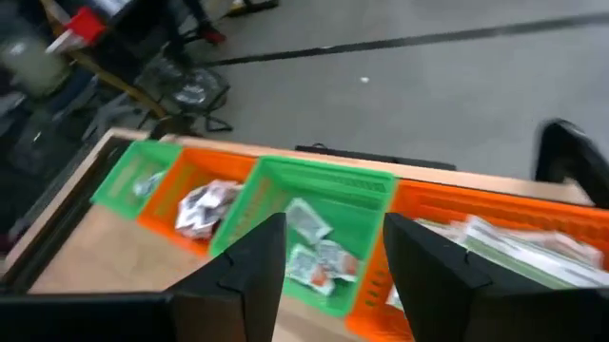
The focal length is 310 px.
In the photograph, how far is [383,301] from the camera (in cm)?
22.4

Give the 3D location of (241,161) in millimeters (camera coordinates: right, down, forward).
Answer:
(-79, -10, 355)

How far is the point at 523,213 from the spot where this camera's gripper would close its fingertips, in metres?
0.15

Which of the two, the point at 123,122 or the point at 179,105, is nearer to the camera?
the point at 179,105

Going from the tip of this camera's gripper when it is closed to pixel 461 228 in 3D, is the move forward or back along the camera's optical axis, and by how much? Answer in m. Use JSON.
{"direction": "forward", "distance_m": 0.112}

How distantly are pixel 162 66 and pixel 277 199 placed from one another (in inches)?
78.37

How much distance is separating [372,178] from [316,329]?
137 millimetres

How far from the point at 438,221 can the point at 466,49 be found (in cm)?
153.1

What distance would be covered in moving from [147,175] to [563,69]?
1.48 metres

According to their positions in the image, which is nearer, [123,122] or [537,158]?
[537,158]

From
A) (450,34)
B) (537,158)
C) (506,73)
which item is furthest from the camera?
(450,34)

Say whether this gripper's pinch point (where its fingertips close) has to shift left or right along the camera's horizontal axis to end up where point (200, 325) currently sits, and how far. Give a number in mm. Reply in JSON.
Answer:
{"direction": "left", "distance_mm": 26}

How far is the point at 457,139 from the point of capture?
1.24 metres

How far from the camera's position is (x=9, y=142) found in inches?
97.10

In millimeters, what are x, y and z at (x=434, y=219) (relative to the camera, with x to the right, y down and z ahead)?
(96, 38, 238)

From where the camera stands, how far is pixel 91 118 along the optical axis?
284.9 cm

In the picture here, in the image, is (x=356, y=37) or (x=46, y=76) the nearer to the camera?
(x=356, y=37)

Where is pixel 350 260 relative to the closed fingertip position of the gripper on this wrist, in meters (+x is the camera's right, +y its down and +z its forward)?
(0.024, 0.058, 0.154)

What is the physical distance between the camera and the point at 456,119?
1.29 m

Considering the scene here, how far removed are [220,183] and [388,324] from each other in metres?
0.26

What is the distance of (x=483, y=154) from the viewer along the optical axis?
115.7cm

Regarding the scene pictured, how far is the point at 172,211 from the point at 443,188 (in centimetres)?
33.4

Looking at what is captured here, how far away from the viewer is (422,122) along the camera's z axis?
136.6cm

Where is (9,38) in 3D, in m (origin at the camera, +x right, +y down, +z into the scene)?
(-2.129, -0.937, 2.167)

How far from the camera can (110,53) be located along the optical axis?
237.2 cm

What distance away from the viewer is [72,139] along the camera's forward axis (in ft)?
9.20

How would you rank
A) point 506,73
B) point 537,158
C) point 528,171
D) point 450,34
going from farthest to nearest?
point 450,34 → point 506,73 → point 528,171 → point 537,158
